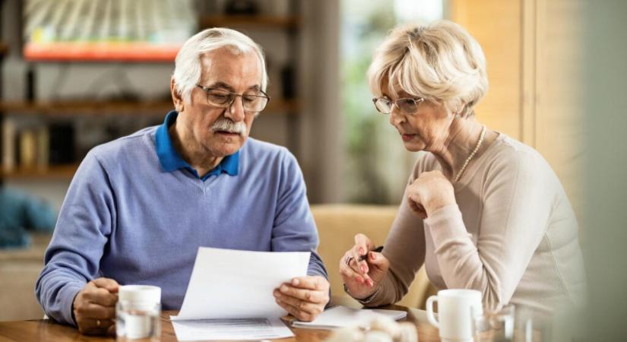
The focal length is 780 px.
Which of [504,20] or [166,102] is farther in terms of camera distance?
[166,102]

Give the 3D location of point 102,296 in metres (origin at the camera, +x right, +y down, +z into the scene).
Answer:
(-0.36, 0.22, 1.35)

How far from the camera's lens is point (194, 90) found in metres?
1.75

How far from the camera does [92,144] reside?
17.8ft

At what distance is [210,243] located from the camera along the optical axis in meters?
1.79

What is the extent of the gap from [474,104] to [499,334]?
1.96 feet

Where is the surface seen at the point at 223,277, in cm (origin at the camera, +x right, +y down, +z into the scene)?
(-16, 19, 136)

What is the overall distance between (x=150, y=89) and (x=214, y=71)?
395cm

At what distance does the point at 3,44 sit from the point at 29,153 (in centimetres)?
75

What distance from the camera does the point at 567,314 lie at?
0.79 m

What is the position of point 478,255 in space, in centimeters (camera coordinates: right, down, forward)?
(32, 16, 151)

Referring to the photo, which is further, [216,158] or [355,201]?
[355,201]

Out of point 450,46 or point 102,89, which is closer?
point 450,46

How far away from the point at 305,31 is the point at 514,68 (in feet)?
8.78

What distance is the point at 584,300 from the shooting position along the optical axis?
1.93 feet

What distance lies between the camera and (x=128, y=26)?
542cm

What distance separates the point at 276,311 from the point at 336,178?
3.73 meters

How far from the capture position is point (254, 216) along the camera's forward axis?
1.83m

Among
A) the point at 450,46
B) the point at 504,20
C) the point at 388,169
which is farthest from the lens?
the point at 388,169

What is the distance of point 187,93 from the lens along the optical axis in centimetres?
177

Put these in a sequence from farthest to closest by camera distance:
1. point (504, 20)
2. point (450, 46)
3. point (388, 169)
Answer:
point (388, 169)
point (504, 20)
point (450, 46)

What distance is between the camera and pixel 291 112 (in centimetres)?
566

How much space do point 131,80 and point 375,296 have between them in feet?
13.8
